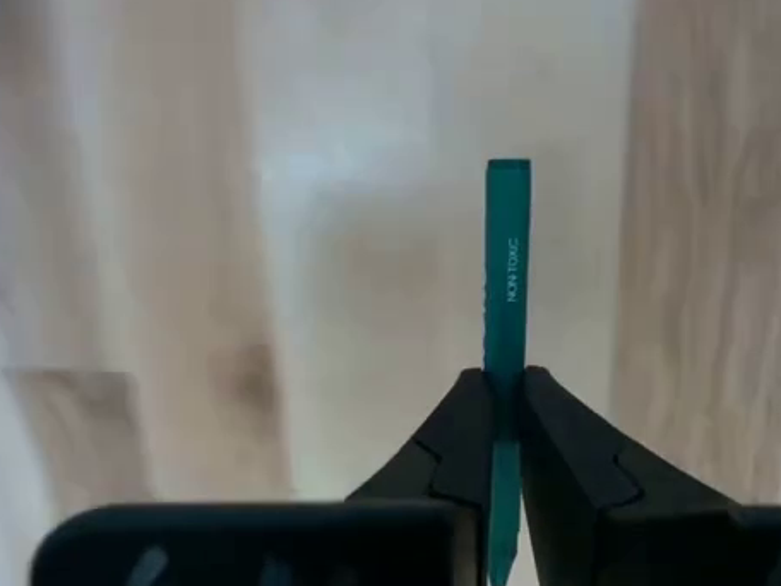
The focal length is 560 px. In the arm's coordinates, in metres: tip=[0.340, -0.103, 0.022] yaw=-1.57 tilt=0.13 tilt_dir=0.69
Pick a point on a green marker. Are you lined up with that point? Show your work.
Green marker: pixel (504, 281)
Going straight down, the gripper lands at: (508, 348)
Gap right in the image ≈ -0.001 m
Gap up in the image ≈ 0.026 m
Image right, in the arm's axes = (cos(yaw), sin(yaw)) = (cos(-1.57), sin(-1.57)) = (0.001, -1.000)
Image up, in the arm's axes = (-sin(yaw), cos(yaw)) = (1.000, 0.001)
Move = gap right × image right + gap up × image up = -0.001 × (0.001, -1.000) + 0.026 × (1.000, 0.001) = (0.026, 0.001) m
Target = tip + move = (0.340, -0.103) + (0.026, 0.001) = (0.366, -0.102) m
Length of the move = √(0.026² + 0.001²) = 0.026 m
Lined up (within 0.02 m)? 0.026 ≥ 0.02, so no
